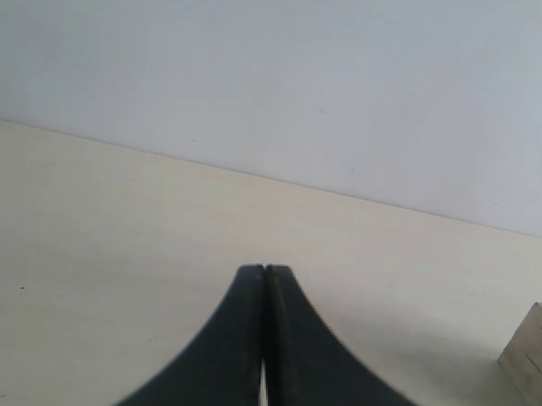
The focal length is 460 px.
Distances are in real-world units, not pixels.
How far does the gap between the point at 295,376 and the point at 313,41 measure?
0.596 meters

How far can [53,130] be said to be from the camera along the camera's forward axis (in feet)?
2.206

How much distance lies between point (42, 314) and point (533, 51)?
26.30 inches

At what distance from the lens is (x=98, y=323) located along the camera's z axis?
389 millimetres

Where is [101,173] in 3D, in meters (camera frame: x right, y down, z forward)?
(-0.224, -0.040, 0.604)

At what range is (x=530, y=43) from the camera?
0.620 meters

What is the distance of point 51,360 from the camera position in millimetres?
349

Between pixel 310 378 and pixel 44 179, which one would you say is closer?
pixel 310 378

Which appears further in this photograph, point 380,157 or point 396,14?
point 380,157

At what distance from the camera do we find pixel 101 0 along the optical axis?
577 millimetres

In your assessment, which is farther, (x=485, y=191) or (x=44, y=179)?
(x=485, y=191)

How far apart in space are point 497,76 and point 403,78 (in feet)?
0.430

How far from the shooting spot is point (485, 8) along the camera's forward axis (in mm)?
594

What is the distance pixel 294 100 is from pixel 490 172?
33.3cm

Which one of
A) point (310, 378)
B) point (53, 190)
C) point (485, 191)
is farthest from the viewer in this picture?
point (485, 191)

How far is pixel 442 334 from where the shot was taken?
495 mm

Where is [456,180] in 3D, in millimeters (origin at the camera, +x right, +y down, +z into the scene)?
(293, -36, 733)

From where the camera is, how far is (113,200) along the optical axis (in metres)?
0.554

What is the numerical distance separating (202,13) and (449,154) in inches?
16.59

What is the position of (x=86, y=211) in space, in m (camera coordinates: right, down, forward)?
(-0.209, 0.009, 0.522)

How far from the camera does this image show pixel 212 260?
0.502 m

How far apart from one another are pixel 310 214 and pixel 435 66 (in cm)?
26.9

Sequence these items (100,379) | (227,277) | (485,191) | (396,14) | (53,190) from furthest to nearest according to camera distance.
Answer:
(485,191) → (396,14) → (53,190) → (227,277) → (100,379)
